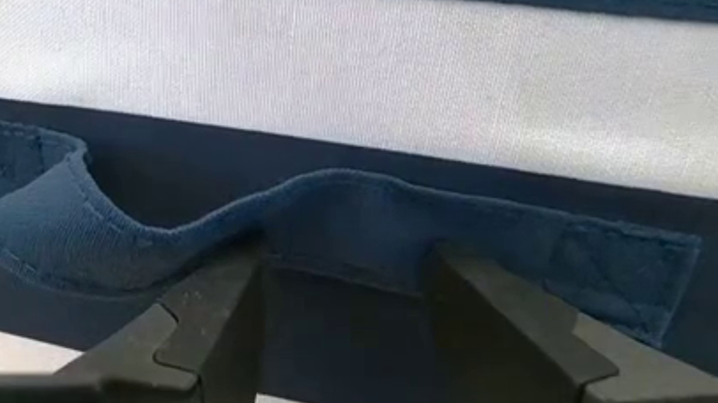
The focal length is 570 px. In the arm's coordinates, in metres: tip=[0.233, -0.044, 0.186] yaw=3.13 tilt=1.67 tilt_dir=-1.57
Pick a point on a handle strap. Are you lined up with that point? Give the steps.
Handle strap: at (347, 214)
Where the gripper would land if lowered straight down: (349, 255)
Offset right in the image: about -0.002 m
Offset up in the image: about -0.004 m
Image right, in the arm's axes = (cos(yaw), sin(yaw)) = (cos(3.13), sin(3.13)) = (-1.000, 0.012)
Image up, in the arm's axes = (-sin(yaw), cos(yaw)) = (-0.012, -1.000)
Move = offset right * image right + offset up * image up = -0.002 * (-1.000, 0.012) + (-0.004) * (-0.012, -1.000) = (0.002, 0.004) m
Goal = tip + move = (0.233, -0.044) + (0.002, 0.004) = (0.235, -0.040) m
Length of the move = sqrt(0.002^2 + 0.004^2) = 0.004 m
Lined up (within 0.02 m)? 0.004 < 0.02, so yes
